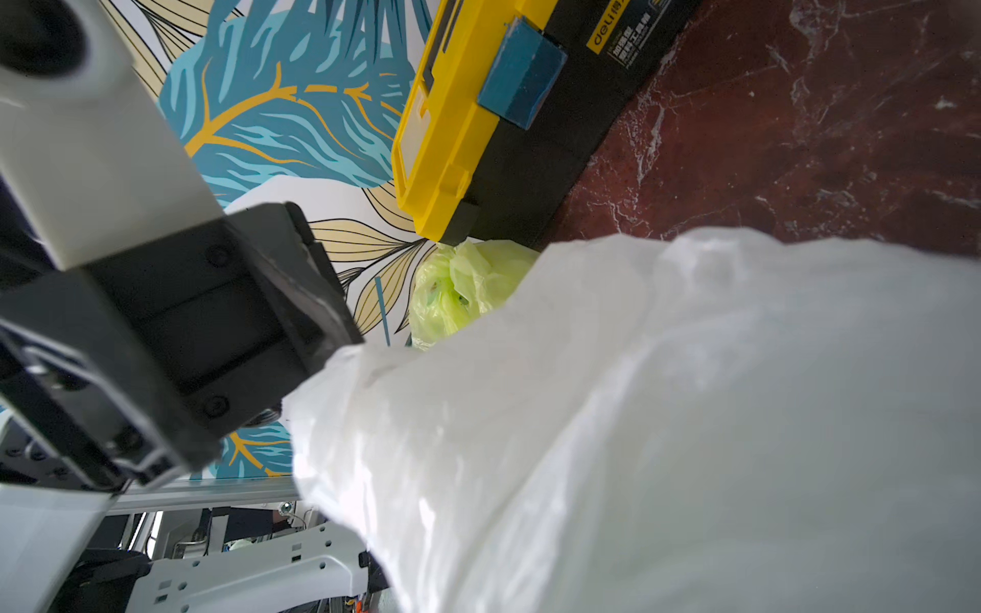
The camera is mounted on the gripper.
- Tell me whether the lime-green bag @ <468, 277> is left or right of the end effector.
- left
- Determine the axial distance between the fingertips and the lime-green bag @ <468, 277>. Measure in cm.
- 25.8 cm
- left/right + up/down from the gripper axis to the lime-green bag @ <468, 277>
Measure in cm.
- 1.7 cm left, then 4.7 cm down
